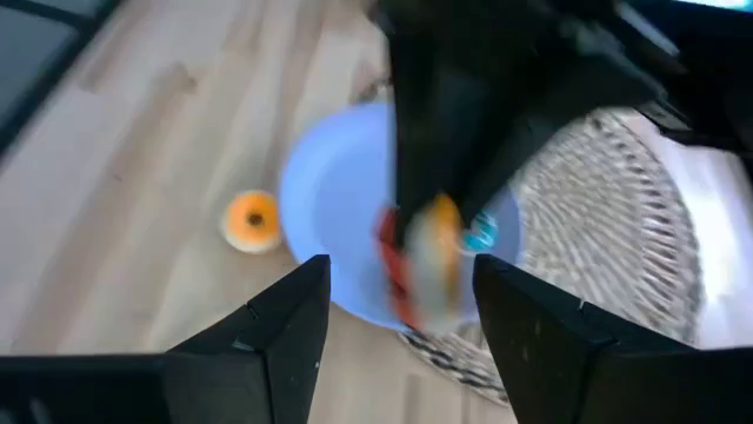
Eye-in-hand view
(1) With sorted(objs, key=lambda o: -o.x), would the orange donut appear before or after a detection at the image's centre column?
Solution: after
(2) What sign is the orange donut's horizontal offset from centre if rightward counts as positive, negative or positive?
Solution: negative
